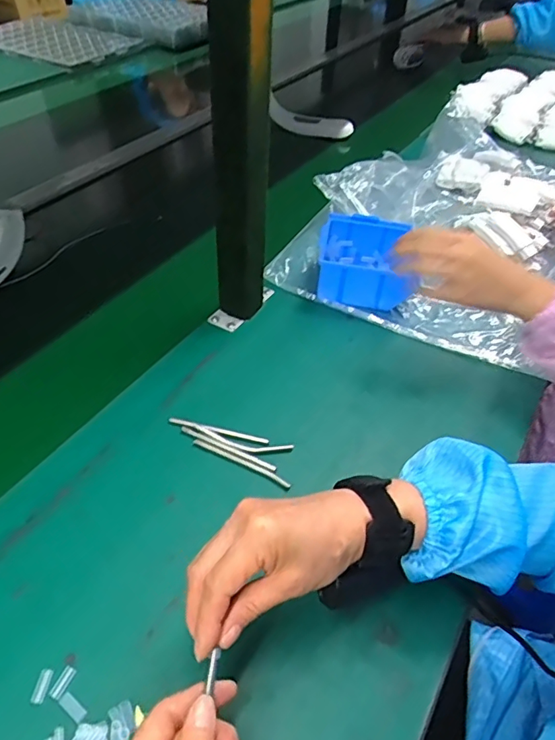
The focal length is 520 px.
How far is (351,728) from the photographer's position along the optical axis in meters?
0.364

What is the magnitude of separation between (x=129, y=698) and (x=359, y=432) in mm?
324

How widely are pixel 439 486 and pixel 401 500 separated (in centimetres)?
3.2

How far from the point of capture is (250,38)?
435 millimetres

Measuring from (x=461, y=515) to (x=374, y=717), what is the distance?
0.161m

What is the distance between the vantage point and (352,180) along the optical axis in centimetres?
78.8

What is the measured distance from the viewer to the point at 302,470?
505 mm

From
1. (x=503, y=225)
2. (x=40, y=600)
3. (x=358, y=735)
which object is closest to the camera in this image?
(x=358, y=735)

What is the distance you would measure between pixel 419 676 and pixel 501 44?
1700 millimetres

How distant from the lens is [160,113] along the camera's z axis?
7.632 feet

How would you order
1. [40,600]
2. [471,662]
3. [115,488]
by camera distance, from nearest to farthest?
[40,600]
[115,488]
[471,662]

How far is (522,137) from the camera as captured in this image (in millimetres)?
1100

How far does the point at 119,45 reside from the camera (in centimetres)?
143.4

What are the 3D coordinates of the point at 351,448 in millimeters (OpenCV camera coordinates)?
(78, 83, 545)

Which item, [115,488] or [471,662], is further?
[471,662]

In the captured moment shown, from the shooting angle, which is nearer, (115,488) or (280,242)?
(115,488)

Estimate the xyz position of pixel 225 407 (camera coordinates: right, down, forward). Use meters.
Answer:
(-0.056, 0.041, 0.555)

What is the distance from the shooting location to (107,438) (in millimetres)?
518

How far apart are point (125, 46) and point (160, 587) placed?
152.4 centimetres

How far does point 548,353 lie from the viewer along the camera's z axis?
1.769 feet

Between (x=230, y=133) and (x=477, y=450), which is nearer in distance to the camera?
(x=477, y=450)

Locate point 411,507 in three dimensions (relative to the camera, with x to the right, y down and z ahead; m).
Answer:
(0.093, 0.094, 0.356)

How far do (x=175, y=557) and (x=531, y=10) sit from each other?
1533 millimetres
